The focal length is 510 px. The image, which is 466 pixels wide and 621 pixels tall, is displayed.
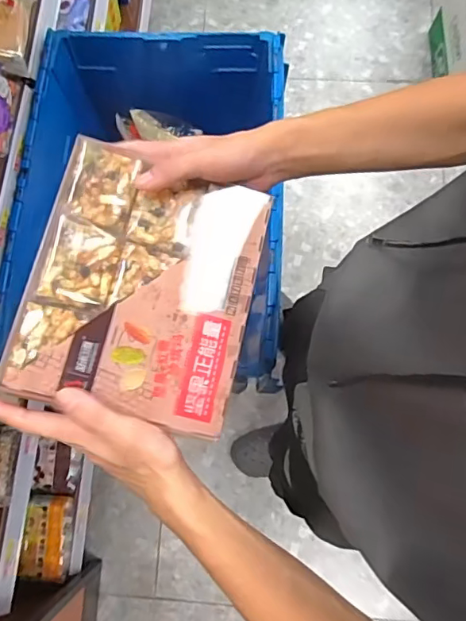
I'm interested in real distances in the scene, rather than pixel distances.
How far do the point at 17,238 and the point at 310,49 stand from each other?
147.0 cm

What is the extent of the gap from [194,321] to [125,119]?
0.747 metres

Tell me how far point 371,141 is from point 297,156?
0.063 metres

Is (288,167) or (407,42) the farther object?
(407,42)

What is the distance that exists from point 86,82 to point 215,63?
0.246 m

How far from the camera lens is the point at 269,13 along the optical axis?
1.843 m

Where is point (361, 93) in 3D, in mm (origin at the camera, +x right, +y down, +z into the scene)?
(452, -776, 1829)

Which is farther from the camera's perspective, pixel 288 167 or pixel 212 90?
pixel 212 90

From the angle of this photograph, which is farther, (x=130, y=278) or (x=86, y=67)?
(x=86, y=67)

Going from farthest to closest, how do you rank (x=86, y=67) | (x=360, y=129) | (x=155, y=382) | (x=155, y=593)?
(x=155, y=593), (x=86, y=67), (x=360, y=129), (x=155, y=382)

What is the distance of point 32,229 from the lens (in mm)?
773

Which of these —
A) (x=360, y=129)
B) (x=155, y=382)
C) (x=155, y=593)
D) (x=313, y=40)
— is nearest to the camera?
(x=155, y=382)

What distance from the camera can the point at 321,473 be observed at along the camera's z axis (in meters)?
0.413

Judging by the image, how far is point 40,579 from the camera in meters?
1.112

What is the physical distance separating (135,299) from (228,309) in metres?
0.075

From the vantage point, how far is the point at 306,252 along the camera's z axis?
62.74 inches

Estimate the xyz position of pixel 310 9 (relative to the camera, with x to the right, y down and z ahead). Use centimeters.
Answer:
(28.2, -111.2, 186.8)

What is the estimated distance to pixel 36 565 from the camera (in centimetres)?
112.1

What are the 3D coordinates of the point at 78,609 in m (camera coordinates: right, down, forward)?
(-0.383, 0.730, 1.253)

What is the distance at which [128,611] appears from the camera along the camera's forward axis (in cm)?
133.4

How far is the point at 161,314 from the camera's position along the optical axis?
395 mm

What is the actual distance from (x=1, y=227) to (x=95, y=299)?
48.5 cm

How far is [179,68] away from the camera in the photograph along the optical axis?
3.033 feet
